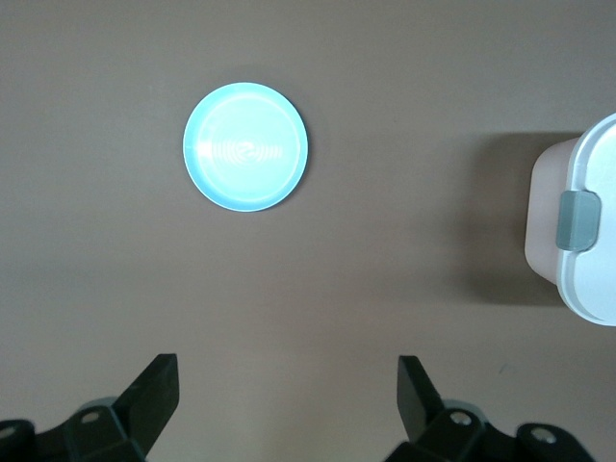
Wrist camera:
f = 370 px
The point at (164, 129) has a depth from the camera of 564 mm.
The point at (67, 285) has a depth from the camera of 611 mm.
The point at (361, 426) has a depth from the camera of 615 mm.
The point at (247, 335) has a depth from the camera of 604 mm.
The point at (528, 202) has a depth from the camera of 534 mm.
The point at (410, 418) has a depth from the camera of 131 mm.
